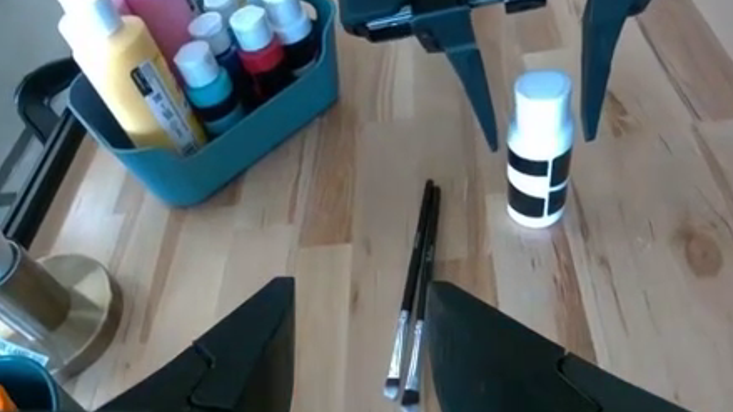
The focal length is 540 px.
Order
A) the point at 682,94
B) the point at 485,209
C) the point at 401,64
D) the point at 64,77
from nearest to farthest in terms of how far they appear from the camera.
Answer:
the point at 485,209
the point at 682,94
the point at 401,64
the point at 64,77

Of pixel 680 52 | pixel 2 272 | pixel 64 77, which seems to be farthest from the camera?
pixel 64 77

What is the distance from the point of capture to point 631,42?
43.9 cm

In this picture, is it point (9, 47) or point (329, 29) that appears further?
point (9, 47)

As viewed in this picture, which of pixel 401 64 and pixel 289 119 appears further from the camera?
pixel 401 64

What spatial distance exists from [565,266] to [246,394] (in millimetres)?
292

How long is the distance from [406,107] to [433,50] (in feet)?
0.421

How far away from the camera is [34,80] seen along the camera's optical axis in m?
0.519

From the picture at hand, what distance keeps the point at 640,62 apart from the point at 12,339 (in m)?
0.485

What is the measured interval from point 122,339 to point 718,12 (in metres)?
0.500

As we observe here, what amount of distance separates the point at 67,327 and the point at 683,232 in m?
0.382

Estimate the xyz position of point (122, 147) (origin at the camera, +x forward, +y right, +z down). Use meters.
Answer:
(0.394, -0.185, -0.044)

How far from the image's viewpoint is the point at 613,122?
1.277 ft

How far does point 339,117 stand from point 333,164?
5.3 centimetres

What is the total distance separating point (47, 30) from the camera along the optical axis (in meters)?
2.723

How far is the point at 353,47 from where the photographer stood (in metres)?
0.510

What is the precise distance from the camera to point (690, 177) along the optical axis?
348 millimetres

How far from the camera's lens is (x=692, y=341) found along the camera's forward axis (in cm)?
28.4

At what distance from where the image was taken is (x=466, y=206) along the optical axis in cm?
36.6

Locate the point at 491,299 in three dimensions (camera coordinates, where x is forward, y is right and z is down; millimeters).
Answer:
(319, 71, 54)

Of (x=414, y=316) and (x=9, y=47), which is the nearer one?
(x=414, y=316)

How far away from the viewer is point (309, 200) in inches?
15.62

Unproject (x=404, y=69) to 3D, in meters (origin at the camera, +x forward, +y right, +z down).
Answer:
(0.474, 0.032, -0.118)
